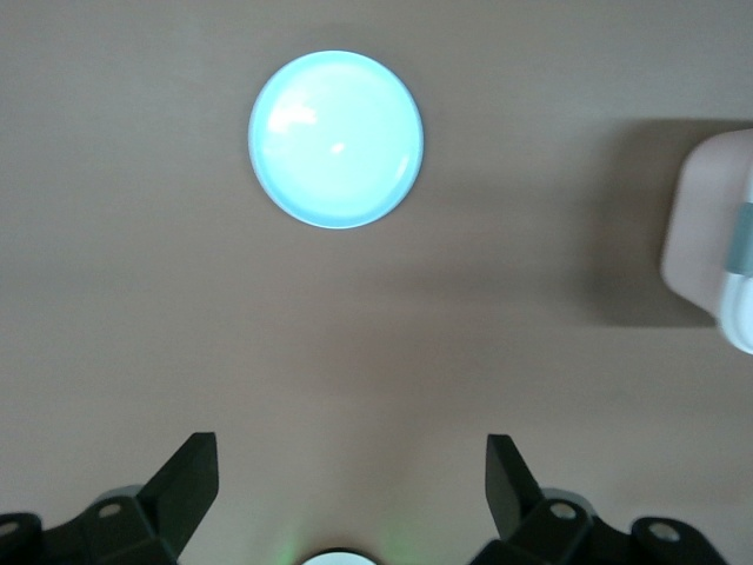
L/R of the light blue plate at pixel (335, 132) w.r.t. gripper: Left
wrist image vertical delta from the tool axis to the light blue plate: 20.3 centimetres up
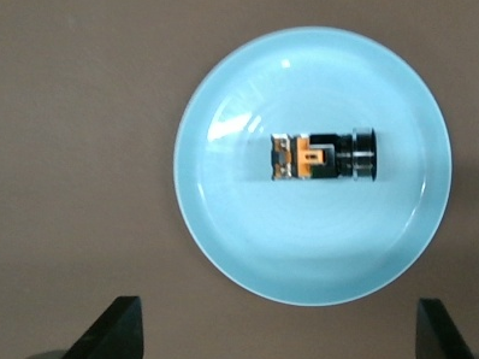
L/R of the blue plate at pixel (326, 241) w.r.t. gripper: Right
